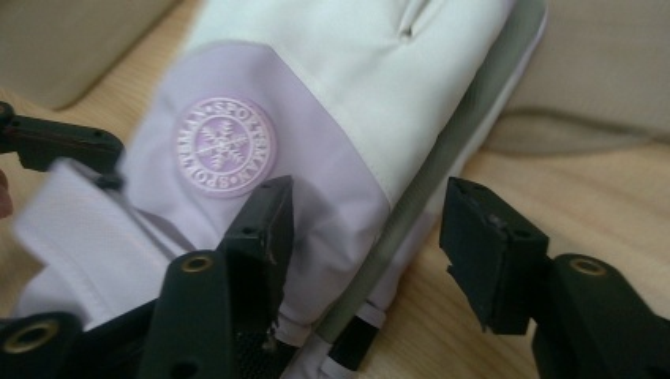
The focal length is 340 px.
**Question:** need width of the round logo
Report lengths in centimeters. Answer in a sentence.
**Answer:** In reality, the round logo is 3.2 cm wide.

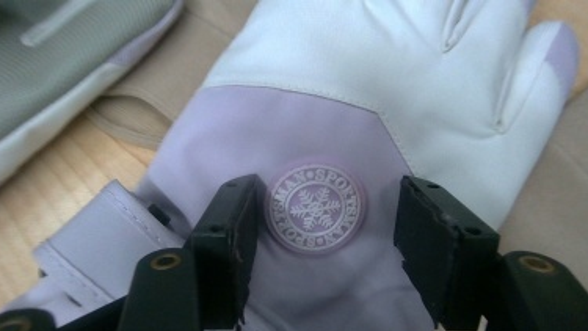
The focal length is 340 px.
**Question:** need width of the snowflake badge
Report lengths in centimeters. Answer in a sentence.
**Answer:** In reality, the snowflake badge is 2.5 cm wide.

